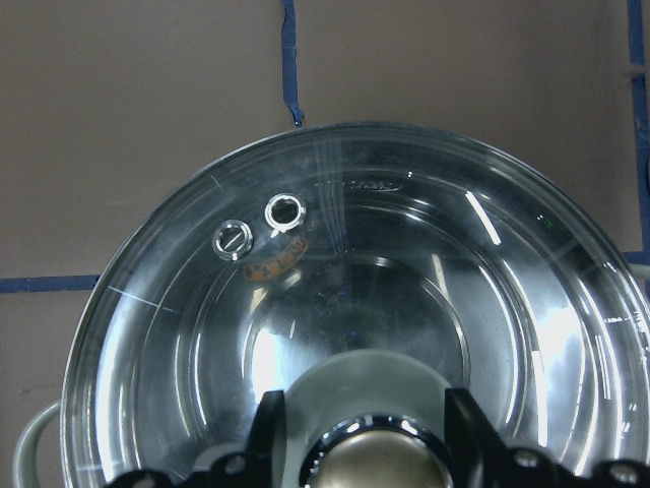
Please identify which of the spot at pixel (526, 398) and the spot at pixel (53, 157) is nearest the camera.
spot at pixel (526, 398)
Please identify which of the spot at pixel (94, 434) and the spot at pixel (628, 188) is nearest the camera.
spot at pixel (94, 434)
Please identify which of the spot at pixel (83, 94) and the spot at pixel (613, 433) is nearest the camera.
spot at pixel (613, 433)
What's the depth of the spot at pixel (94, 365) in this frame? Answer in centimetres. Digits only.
19.5
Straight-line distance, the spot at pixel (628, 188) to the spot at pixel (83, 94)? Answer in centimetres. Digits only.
38.1
